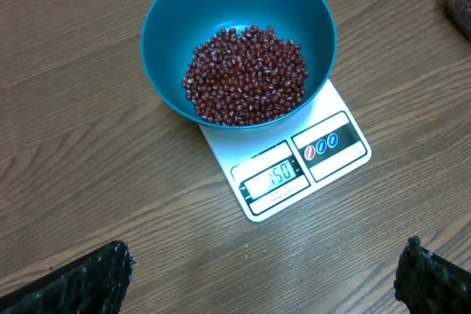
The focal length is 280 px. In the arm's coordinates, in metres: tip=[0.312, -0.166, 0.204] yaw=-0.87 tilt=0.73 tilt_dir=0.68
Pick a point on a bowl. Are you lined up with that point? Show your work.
Bowl: at (183, 22)
Going straight down, the gripper lands at: (263, 244)
Offset right in the image: about -0.083 m
Offset up in the image: about 0.212 m
Image right, in the arm's axes = (cos(yaw), sin(yaw)) = (cos(-0.87), sin(-0.87)) = (0.645, -0.764)
Image up, in the arm's axes = (-sin(yaw), cos(yaw)) = (0.764, 0.645)
Move = offset right * image right + offset up * image up = -0.083 * (0.645, -0.764) + 0.212 * (0.764, 0.645) = (0.108, 0.200) m
New position = tip + move = (0.312, -0.166) + (0.108, 0.200) = (0.420, 0.034) m
Distance to move = sqrt(0.108^2 + 0.200^2) = 0.227 m
Lined up (within 0.02 m)? 0.227 >= 0.02, so no
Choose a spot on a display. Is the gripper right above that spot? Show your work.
Display: at (278, 174)
Going straight down, the gripper lands at: (263, 244)
Offset right in the image: about 0.015 m
Offset up in the image: about 0.071 m
Image right, in the arm's axes = (cos(yaw), sin(yaw)) = (cos(-0.87), sin(-0.87)) = (0.645, -0.764)
Image up, in the arm's axes = (-sin(yaw), cos(yaw)) = (0.764, 0.645)
Move = offset right * image right + offset up * image up = 0.015 * (0.645, -0.764) + 0.071 * (0.764, 0.645) = (0.064, 0.034) m
New position = tip + move = (0.312, -0.166) + (0.064, 0.034) = (0.376, -0.132) m
Distance to move = sqrt(0.064^2 + 0.034^2) = 0.072 m
Lined up (within 0.02 m)? 0.072 >= 0.02, so no
